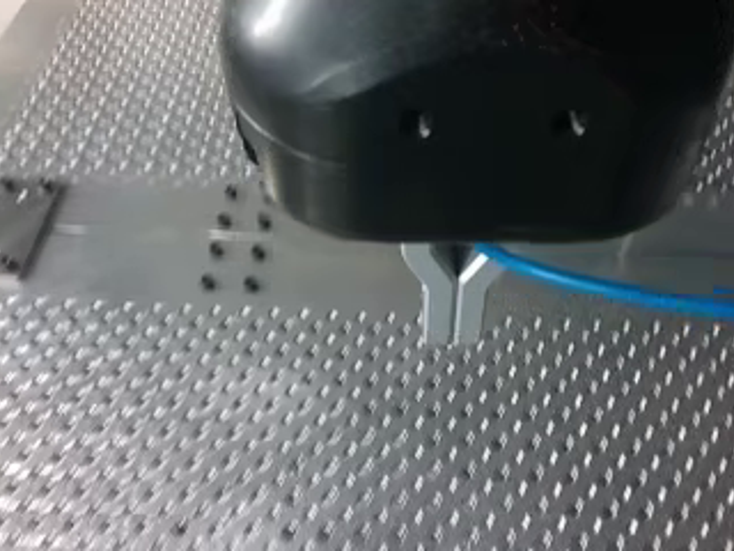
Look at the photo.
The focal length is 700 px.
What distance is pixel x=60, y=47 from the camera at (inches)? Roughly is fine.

~27 inches

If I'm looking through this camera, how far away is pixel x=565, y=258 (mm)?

~504 millimetres

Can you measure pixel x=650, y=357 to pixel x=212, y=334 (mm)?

~291 millimetres

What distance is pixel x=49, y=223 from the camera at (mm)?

~534 millimetres

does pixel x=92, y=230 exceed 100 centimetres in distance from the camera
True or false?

false

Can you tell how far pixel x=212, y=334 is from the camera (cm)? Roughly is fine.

~47 centimetres

